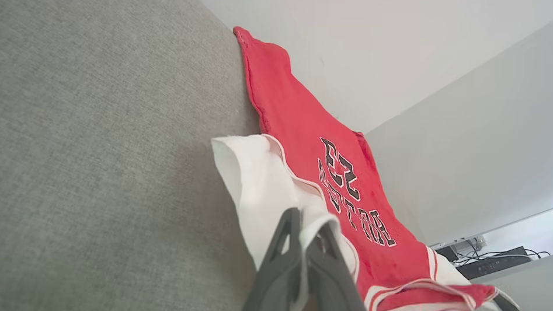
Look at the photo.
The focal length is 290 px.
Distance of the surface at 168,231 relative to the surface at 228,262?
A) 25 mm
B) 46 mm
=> B) 46 mm
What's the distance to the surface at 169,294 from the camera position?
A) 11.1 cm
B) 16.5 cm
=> B) 16.5 cm
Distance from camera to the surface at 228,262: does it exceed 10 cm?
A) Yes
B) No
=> A) Yes
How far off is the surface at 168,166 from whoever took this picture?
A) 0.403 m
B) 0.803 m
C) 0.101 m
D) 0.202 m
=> D) 0.202 m
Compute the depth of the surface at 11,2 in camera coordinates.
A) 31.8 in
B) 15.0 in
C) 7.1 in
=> C) 7.1 in
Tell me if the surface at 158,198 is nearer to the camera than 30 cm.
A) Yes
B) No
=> A) Yes
